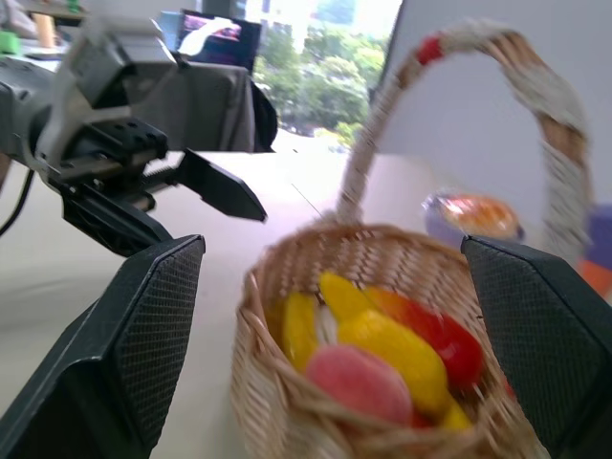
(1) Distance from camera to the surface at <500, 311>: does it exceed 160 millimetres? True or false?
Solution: false
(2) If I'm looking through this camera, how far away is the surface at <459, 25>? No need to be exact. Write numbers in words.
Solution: one hundred seventy-five millimetres
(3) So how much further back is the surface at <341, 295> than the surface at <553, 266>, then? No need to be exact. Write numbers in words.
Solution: two hundred millimetres
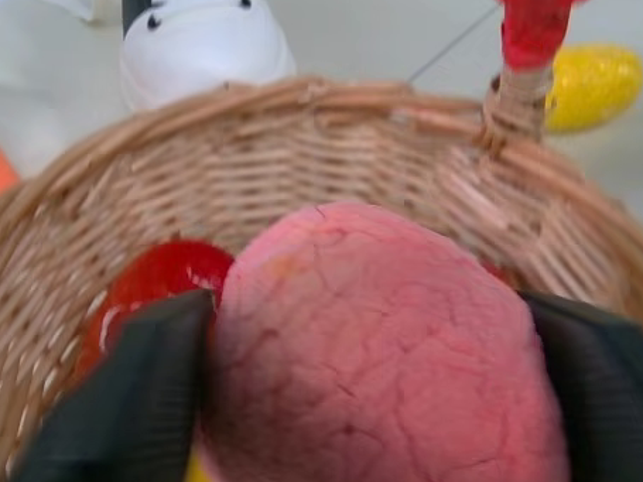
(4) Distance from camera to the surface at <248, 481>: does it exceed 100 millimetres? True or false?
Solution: false
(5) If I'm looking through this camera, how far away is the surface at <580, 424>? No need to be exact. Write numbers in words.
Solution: seventy-four millimetres
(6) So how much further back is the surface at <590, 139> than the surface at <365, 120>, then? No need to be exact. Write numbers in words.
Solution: one hundred sixteen millimetres
